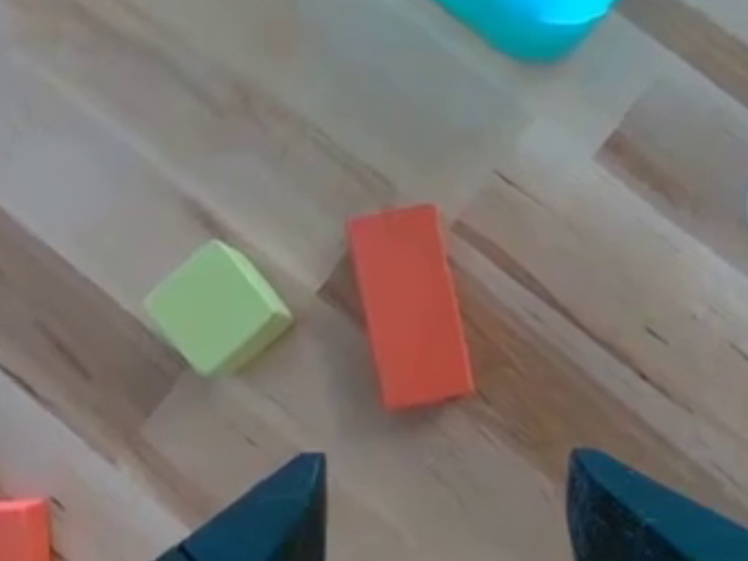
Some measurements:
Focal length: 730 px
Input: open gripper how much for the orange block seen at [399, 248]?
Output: 2.9 cm
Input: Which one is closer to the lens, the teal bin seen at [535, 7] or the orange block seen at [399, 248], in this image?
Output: the teal bin
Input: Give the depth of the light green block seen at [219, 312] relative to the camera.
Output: 21.6 cm
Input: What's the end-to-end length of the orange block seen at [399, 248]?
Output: 6.0 cm
